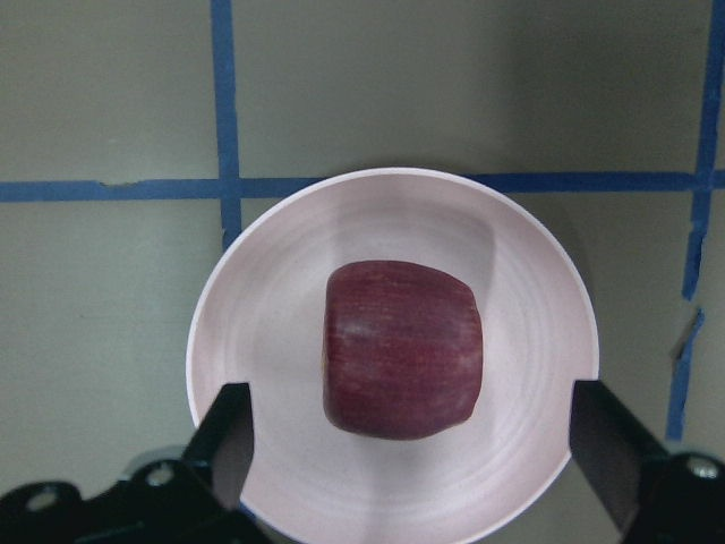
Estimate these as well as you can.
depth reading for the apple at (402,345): 0.196 m
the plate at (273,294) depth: 0.260 m
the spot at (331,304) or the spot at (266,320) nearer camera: the spot at (331,304)
